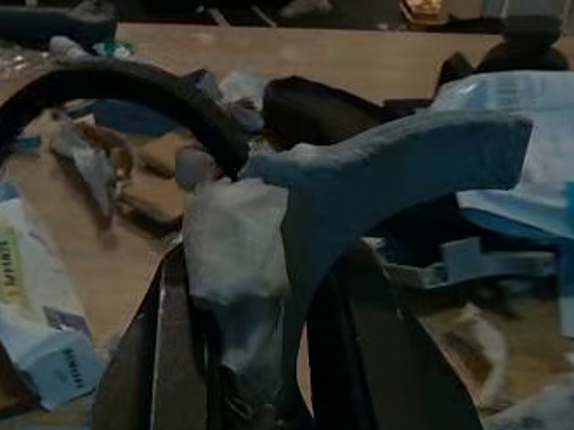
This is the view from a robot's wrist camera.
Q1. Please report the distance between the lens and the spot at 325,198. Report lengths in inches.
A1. 3.3

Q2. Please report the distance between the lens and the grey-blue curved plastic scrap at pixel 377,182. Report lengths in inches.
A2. 3.4

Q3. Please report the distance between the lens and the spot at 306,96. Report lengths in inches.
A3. 19.5

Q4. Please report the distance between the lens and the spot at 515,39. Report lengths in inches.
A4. 18.8

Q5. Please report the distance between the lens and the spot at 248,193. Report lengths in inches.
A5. 3.3

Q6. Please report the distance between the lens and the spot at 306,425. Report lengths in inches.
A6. 3.4

